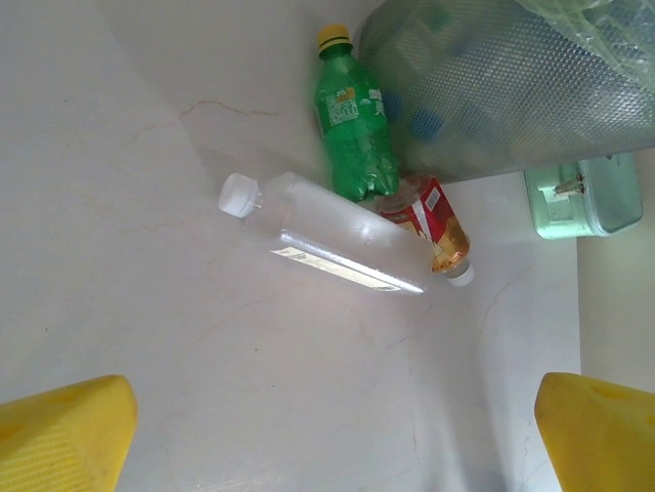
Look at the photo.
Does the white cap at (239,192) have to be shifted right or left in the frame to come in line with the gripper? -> Right
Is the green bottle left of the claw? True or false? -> False
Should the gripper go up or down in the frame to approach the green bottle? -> Up
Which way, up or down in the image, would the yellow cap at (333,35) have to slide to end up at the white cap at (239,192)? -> Down
